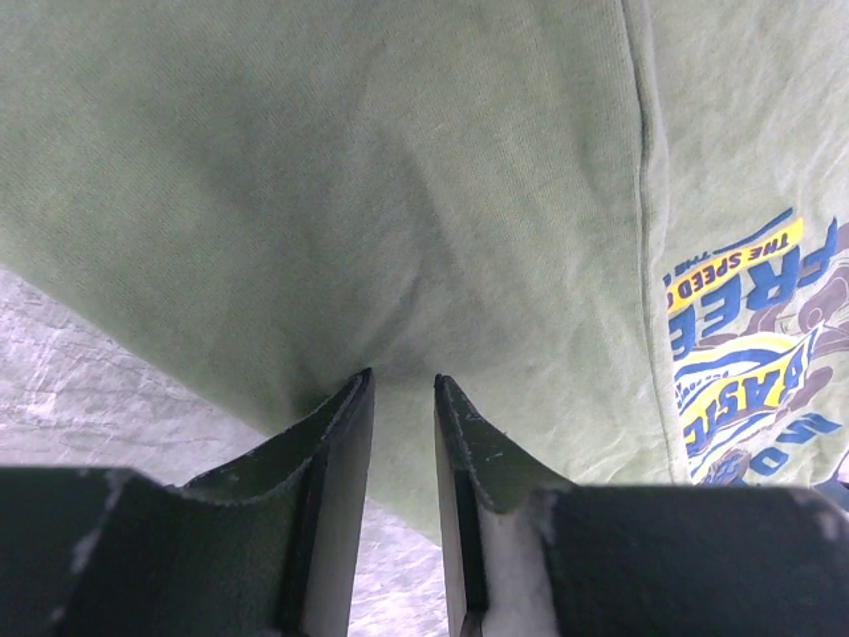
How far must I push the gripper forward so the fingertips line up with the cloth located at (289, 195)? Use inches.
0.5
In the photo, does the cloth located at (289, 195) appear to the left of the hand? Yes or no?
Yes.
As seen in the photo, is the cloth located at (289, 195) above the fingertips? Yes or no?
Yes.
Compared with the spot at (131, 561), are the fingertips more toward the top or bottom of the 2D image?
Top.
